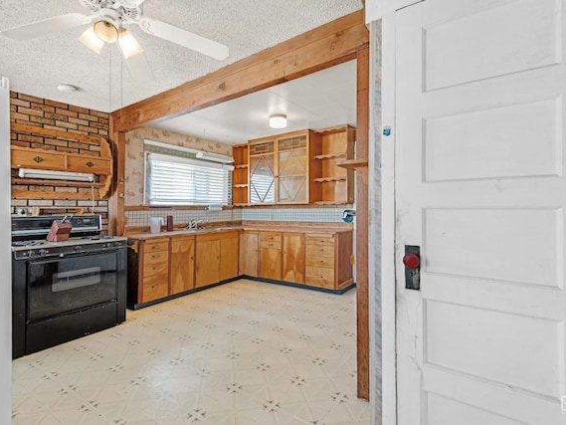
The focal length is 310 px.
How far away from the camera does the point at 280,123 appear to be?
4.17 m

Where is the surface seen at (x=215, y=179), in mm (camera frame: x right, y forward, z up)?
(-1226, 5631, 594)

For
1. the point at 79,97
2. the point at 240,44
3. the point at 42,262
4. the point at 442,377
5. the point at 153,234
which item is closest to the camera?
the point at 442,377

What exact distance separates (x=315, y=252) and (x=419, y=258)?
351cm

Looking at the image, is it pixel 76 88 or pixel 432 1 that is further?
pixel 76 88

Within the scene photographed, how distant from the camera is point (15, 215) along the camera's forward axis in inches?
124

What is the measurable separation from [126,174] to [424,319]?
416cm

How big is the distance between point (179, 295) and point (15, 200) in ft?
7.05

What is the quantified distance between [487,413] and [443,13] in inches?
55.2

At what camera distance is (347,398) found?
6.67 ft

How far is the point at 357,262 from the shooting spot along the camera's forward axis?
6.79 ft

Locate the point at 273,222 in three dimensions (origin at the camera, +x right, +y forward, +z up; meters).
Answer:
(-0.18, 5.76, -0.19)

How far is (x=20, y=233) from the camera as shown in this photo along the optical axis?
3.09 m

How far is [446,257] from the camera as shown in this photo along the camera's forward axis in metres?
1.12

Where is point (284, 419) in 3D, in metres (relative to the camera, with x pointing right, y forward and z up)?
(0.01, 1.83, -1.22)

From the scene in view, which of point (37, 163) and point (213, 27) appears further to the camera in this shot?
point (37, 163)

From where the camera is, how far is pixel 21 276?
265 centimetres

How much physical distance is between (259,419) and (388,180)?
157 cm

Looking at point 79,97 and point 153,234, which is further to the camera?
point 153,234

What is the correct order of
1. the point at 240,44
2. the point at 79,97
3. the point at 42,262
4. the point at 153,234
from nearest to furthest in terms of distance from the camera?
the point at 240,44 → the point at 42,262 → the point at 79,97 → the point at 153,234

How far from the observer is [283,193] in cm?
530

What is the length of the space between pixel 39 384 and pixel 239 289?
9.19 feet

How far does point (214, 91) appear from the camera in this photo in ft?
9.29
